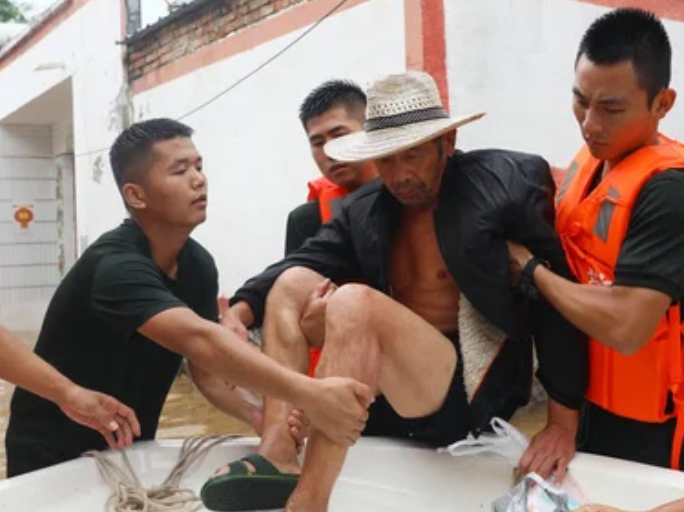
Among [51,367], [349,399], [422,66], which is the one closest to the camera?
[349,399]

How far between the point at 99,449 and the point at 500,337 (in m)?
1.37

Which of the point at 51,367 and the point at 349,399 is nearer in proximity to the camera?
the point at 349,399

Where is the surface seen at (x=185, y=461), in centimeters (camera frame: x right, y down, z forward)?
(-50, 66, 265)

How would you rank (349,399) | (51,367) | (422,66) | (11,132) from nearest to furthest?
(349,399) → (51,367) → (422,66) → (11,132)

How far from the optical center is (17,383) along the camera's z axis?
243 centimetres

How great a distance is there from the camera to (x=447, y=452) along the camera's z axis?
2.51m

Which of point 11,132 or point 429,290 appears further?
point 11,132

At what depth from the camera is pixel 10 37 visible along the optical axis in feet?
42.4

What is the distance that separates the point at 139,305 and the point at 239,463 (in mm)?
516

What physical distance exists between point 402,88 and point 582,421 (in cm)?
110

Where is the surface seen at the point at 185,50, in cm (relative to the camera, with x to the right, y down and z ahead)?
(-143, -188, 755)

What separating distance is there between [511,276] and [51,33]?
9558mm

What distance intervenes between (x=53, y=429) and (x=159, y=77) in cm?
582

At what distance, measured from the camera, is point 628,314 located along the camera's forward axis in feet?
6.48

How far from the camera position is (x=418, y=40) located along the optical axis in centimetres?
504

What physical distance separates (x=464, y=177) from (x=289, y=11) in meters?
4.20

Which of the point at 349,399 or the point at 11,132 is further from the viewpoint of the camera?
the point at 11,132

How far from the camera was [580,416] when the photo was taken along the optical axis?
2.41m

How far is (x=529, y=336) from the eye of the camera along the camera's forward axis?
2.42 metres

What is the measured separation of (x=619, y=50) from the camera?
2.15 metres

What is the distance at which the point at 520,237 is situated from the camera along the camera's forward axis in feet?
7.35

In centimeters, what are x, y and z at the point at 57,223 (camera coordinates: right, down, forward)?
(-441, -51, 1280)
